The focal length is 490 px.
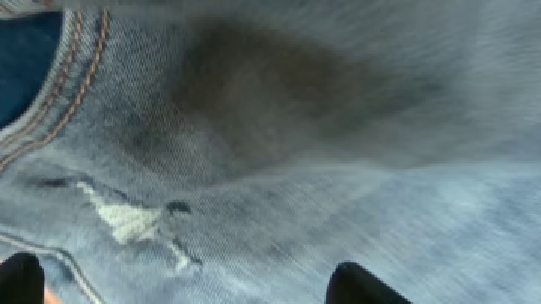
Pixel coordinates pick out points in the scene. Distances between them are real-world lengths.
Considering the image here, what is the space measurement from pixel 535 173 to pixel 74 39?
0.398ft

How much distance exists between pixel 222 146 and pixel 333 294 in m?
0.038

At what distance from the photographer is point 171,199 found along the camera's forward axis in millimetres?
130

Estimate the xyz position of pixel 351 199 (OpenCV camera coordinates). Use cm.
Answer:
(2.2, 1.3, 14.5)

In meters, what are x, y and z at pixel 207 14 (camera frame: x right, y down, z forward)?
(-0.012, -0.026, 0.090)

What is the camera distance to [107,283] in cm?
15.3

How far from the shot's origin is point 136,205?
132 mm

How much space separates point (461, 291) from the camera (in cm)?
16.0

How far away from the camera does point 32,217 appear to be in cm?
13.5

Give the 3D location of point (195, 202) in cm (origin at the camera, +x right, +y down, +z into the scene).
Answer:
(-2.1, 1.4, 13.2)

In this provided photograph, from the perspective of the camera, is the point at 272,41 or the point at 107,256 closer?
the point at 272,41

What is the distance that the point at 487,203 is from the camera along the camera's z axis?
0.147 m

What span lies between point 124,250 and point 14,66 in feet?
0.219

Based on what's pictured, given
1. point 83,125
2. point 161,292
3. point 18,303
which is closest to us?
point 18,303

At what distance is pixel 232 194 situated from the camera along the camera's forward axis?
133 mm

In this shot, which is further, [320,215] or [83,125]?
[320,215]

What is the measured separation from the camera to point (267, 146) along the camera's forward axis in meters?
0.111

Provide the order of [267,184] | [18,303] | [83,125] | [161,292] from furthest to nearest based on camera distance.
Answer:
[161,292]
[267,184]
[83,125]
[18,303]

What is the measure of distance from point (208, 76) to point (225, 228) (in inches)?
2.26

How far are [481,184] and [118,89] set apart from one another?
0.332 ft

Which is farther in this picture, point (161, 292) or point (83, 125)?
point (161, 292)

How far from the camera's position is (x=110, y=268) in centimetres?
14.9

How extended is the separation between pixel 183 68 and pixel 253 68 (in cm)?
1.5
